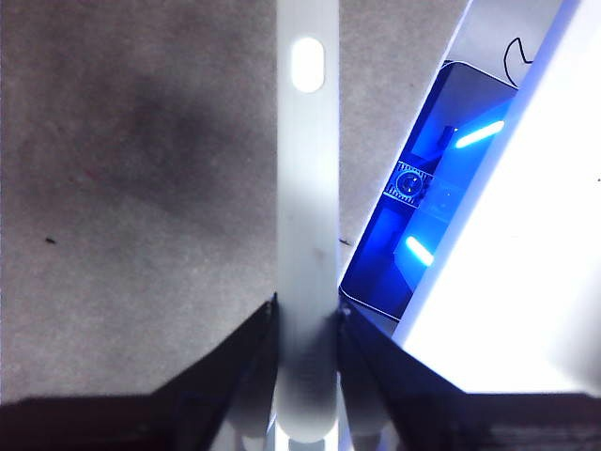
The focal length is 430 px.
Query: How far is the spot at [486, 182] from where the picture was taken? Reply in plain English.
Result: The depth is 236 mm.
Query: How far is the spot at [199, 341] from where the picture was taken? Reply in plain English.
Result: The depth is 243 mm.
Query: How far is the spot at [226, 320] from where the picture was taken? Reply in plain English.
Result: The depth is 242 mm.
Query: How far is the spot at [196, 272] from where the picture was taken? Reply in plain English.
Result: The depth is 238 mm.
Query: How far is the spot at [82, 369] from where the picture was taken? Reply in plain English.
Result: The depth is 243 mm.
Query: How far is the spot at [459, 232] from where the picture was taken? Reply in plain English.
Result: The depth is 240 mm.
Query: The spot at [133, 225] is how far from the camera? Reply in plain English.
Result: The spot at [133, 225] sits about 234 mm away.
